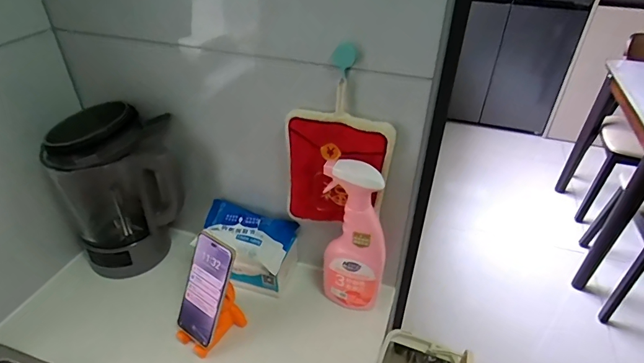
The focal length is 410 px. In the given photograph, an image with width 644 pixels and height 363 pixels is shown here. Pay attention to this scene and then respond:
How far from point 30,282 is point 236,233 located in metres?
0.39

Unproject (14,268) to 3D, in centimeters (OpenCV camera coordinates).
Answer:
(-53.9, 15.3, 71.5)

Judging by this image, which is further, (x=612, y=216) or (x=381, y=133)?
(x=612, y=216)

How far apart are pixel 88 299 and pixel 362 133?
0.57 m

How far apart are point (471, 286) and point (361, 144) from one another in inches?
57.99

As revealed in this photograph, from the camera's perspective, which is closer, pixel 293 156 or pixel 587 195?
pixel 293 156

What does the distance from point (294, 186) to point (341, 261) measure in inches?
5.43

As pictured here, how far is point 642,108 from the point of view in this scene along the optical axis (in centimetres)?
133.2

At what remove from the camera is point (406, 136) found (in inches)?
22.34

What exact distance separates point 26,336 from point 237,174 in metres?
0.42

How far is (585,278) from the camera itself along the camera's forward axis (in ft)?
5.62

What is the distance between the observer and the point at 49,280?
736 mm

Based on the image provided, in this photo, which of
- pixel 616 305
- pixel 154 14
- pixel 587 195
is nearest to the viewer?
pixel 154 14

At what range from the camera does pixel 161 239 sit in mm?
782

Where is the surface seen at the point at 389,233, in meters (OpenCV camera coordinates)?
(0.111, 0.084, 0.669)

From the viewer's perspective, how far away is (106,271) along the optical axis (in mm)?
729

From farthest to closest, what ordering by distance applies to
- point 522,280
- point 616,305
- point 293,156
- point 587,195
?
point 587,195, point 522,280, point 616,305, point 293,156

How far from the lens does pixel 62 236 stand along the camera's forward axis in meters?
0.76

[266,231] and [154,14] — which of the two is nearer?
[266,231]

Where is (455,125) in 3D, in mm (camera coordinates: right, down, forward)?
(881, -367, 2691)

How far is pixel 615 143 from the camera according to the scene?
1879mm

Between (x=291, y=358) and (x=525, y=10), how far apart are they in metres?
2.31

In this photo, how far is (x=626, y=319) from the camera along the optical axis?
1.55 metres
